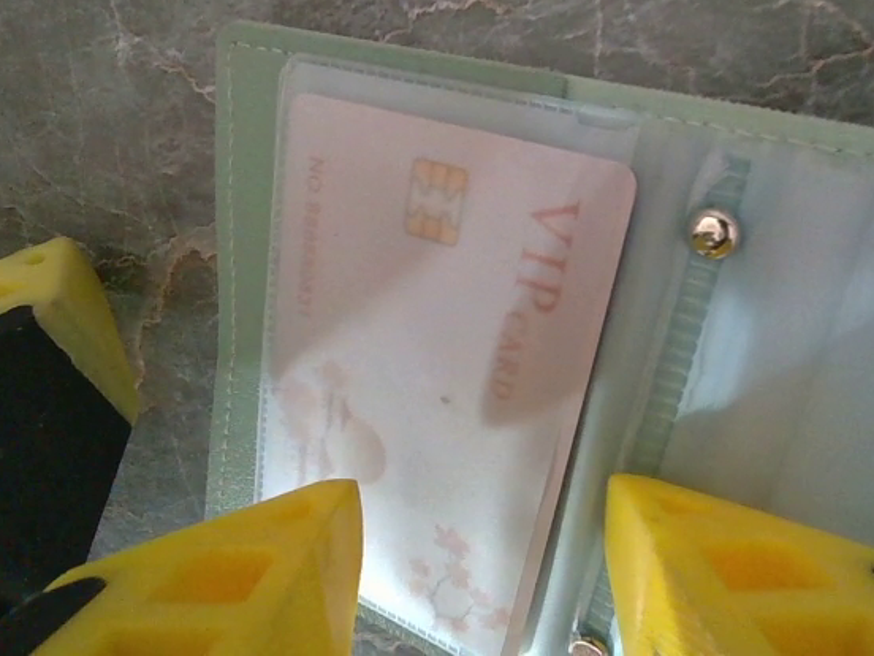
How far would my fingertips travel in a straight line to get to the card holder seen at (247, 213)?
Straight-line range from the fingertips to the card holder seen at (247, 213): 6.8 cm.
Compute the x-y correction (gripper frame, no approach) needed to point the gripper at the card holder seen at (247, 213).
To line the gripper up with the card holder seen at (247, 213) in its own frame, it should move 4.4 cm left and 3.1 cm up.
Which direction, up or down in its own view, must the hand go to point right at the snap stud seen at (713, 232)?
In image space, the end effector points at the snap stud seen at (713, 232) after moving up.
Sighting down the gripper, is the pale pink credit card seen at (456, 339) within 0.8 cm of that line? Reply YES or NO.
NO
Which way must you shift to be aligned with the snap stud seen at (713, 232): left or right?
To line up with the snap stud seen at (713, 232), the gripper must shift right.
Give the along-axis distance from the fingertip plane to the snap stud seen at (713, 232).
In the pointing direction, the distance still to close between the jaws and the snap stud seen at (713, 232) is 0.5 cm.
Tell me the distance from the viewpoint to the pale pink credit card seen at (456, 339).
Relative to the camera, the pale pink credit card seen at (456, 339) sits at a depth of 9.9 cm.
